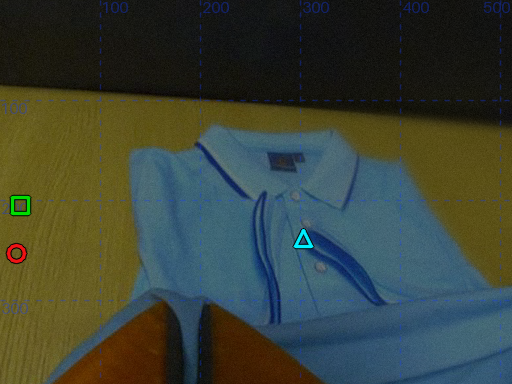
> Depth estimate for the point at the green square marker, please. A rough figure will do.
approx. 283 millimeters
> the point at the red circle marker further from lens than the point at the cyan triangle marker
nope
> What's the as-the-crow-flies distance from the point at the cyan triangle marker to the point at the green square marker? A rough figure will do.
approx. 218 millimeters
